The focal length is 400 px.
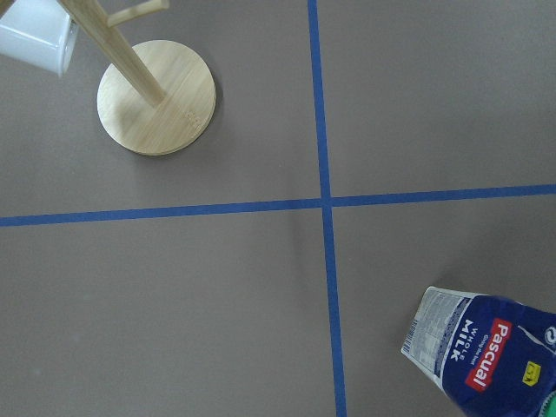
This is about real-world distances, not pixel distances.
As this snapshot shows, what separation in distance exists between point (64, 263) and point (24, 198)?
3.33 inches

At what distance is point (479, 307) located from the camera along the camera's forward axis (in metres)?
0.278

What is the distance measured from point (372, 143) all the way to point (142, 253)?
0.262 metres

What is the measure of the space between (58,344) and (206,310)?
0.153 meters

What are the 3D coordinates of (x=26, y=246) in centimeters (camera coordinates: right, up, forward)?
(-26.3, -3.7, 42.2)

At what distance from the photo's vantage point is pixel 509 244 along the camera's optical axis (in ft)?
1.308

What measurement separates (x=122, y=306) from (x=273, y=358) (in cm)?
16.1

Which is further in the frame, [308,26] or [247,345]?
[308,26]

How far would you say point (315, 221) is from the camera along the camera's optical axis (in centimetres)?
41.1

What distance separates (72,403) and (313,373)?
0.784 ft

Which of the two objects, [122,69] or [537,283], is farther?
[537,283]

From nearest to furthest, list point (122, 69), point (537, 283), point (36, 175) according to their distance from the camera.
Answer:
point (122, 69)
point (537, 283)
point (36, 175)

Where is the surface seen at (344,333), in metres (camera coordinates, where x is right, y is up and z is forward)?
(0.064, -0.119, 0.394)

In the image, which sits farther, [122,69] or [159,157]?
[159,157]

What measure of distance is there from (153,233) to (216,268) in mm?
76

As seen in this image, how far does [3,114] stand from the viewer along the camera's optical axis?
44.4cm

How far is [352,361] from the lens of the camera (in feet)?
1.280

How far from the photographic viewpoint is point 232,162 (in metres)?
0.424

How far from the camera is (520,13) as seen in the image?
0.432 meters

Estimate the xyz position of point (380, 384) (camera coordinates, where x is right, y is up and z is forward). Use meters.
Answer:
(0.097, -0.166, 0.386)

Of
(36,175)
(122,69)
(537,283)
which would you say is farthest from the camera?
(36,175)

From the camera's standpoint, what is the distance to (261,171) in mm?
421

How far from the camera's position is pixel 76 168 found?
431mm
